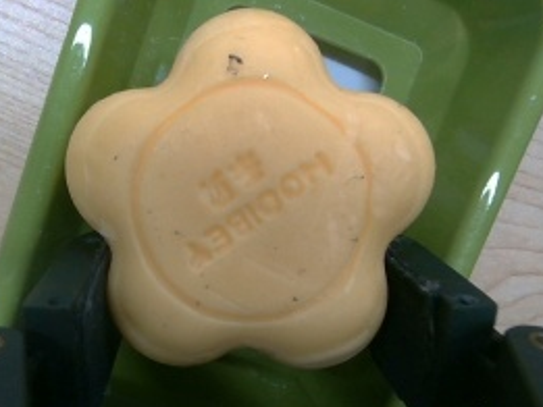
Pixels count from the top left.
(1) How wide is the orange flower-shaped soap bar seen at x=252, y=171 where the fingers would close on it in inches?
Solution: 2.3 in.
